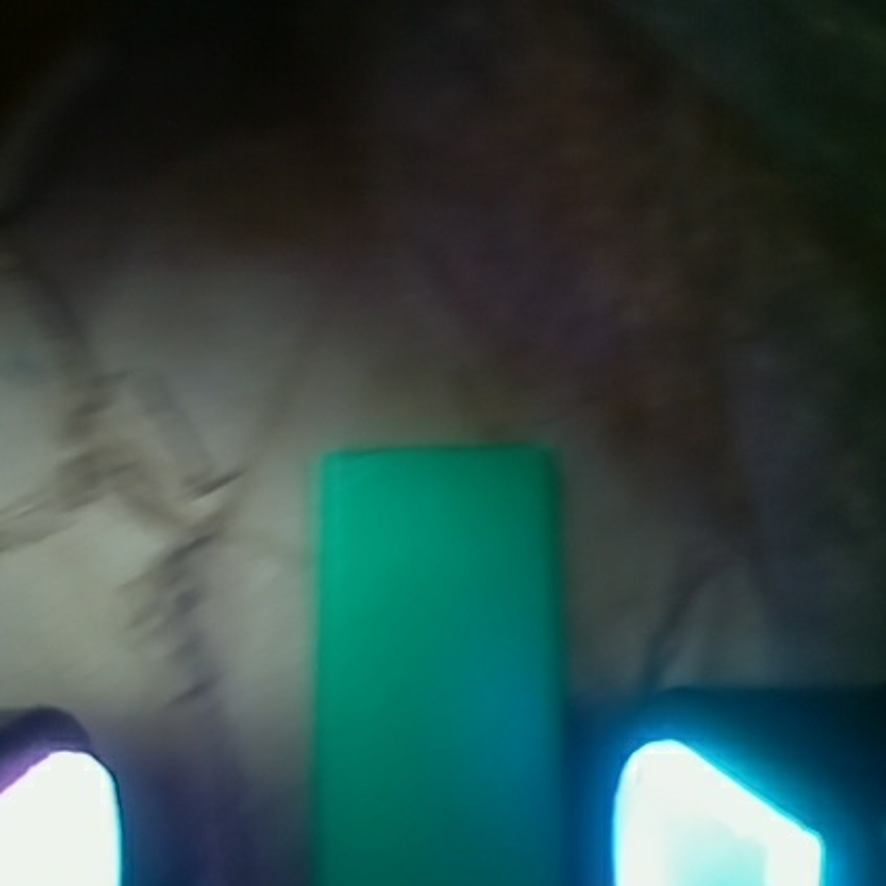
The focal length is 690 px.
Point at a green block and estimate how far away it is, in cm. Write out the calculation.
Pixel: (438, 681)
Opposite edges: (316, 719), (561, 713)
Span in the image = √((561 − 316)² + (719 − 713)²) = 245 px
True span ≈ 3.0 cm
Depth = focal length × true span ÷ span in the image = 690 × 3.0 ÷ 245 = 8.4 cm
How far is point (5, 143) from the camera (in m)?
0.101
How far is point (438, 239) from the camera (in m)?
0.105
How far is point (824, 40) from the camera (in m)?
0.108
